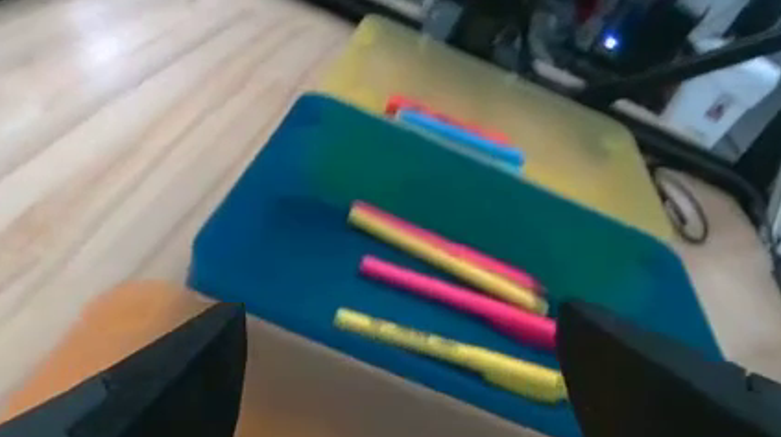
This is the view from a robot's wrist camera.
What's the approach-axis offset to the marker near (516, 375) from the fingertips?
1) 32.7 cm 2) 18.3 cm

2)

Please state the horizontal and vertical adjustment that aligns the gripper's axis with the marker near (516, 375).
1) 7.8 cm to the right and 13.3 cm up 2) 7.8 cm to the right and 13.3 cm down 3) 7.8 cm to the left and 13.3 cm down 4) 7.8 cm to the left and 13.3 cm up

2)

